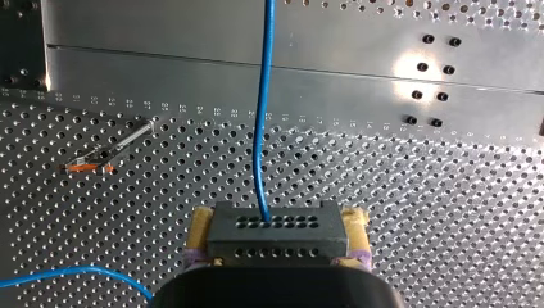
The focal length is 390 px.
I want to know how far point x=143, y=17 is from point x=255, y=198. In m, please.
It comes to 0.241 metres.
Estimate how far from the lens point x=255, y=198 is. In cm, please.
I'd say 48.1 centimetres.
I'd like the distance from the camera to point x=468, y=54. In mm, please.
Maybe 432 millimetres.
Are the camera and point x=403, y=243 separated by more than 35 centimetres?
Yes.
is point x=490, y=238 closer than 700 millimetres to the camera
Yes.
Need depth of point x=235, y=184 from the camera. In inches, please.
It's 18.7 inches away.
